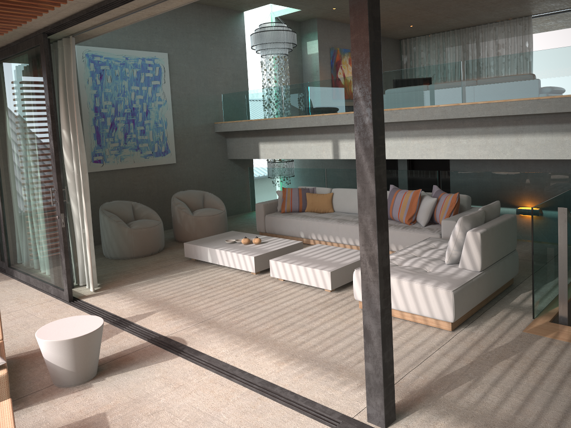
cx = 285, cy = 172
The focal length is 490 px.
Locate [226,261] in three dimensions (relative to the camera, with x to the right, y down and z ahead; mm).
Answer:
(-754, 1133, 6312)

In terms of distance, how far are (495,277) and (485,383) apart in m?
1.58

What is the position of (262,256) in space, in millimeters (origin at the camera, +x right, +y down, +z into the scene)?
(-277, 1032, 6054)

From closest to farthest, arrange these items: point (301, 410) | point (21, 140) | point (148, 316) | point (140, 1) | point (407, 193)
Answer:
1. point (301, 410)
2. point (140, 1)
3. point (148, 316)
4. point (21, 140)
5. point (407, 193)

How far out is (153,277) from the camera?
620 centimetres

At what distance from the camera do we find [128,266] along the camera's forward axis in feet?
22.2

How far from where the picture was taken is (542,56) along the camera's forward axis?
19.6 feet

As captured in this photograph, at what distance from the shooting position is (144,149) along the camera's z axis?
883 centimetres

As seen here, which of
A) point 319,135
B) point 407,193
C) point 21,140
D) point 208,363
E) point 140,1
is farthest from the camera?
point 319,135

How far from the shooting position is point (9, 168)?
6310 mm

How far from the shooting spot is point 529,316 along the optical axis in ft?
14.2

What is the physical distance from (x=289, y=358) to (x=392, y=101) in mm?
4676

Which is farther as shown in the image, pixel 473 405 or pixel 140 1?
pixel 140 1

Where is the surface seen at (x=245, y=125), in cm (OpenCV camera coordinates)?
(-76, -91, 939)

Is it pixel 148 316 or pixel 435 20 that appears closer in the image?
pixel 148 316

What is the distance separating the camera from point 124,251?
23.4 feet

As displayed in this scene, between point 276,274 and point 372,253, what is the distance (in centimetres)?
307

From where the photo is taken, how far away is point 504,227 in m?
4.84

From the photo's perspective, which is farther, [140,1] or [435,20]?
[435,20]

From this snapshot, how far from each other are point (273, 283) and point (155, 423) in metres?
2.68

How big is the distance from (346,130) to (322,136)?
0.52 m

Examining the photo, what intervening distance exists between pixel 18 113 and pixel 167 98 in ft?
11.4

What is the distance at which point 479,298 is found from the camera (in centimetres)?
439
